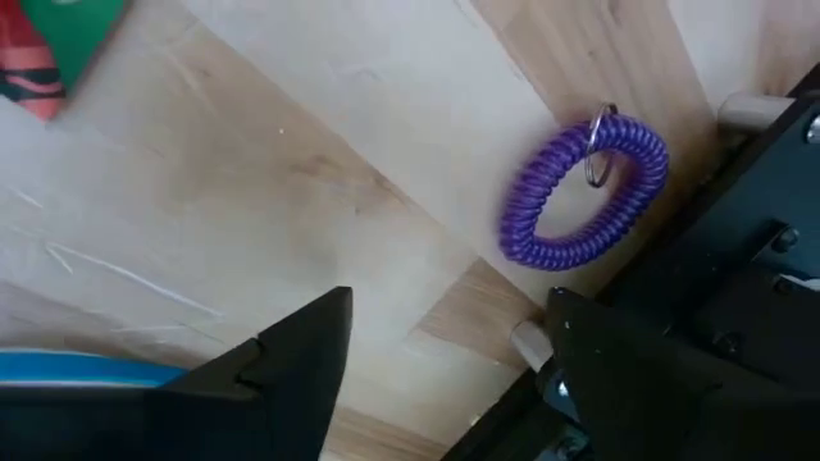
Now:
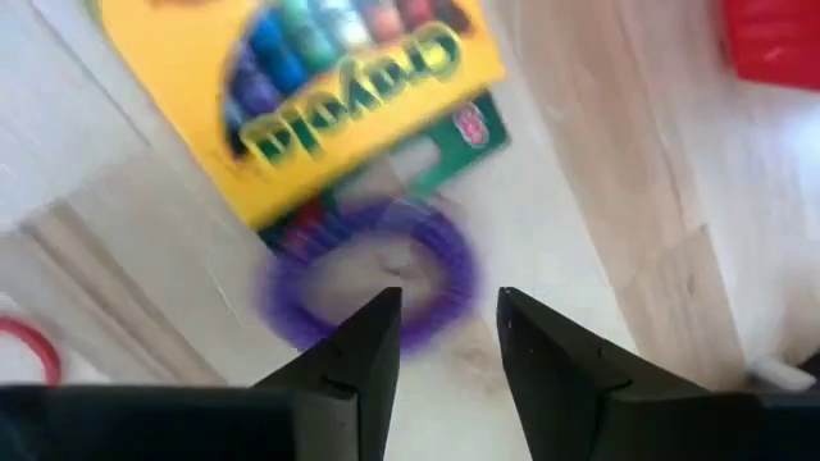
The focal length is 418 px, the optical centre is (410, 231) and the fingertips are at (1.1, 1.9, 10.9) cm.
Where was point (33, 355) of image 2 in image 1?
out of view
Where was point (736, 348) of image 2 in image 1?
[696, 95]
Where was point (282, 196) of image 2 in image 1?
out of view
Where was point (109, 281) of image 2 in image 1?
out of view
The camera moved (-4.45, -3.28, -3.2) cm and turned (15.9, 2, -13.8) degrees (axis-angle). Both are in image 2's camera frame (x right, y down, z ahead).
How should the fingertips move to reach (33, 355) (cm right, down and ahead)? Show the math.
Same point in image 1: out of view, so can't triangulate
Depth: about 9.4 cm
Right of the camera = (x - centre x) * depth / focal length = (33 - 410) * 9.4 / 418 = -8.5 cm
Down from the camera = (y - centre y) * depth / focal length = (355 - 231) * 9.4 / 418 = 2.8 cm
Offset = (right, down, depth) - fingertips = (-8.5, 2.8, 9.4) - (1.1, 1.9, 10.9) = (-9.6, 0.9, -1.5) cm
Between the fingers? no
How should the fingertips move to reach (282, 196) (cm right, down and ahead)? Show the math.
Same point in image 1: out of view, so can't triangulate
Depth: about 9.1 cm
Right of the camera = (x - centre x) * depth / focal length = (282 - 410) * 9.1 / 418 = -2.8 cm
Down from the camera = (y - centre y) * depth / focal length = (196 - 231) * 9.1 / 418 = -0.8 cm
Offset = (right, down, depth) - fingertips = (-2.8, -0.8, 9.1) - (1.1, 1.9, 10.9) = (-3.9, -2.7, -1.8) cm
Between the fingers? no
